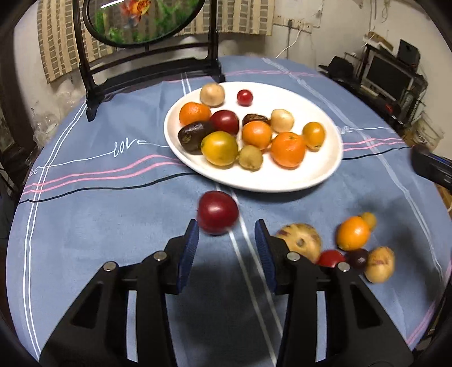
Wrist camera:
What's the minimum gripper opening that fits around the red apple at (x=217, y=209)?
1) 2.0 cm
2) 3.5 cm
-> 2)
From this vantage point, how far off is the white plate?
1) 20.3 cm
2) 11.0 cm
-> 1)
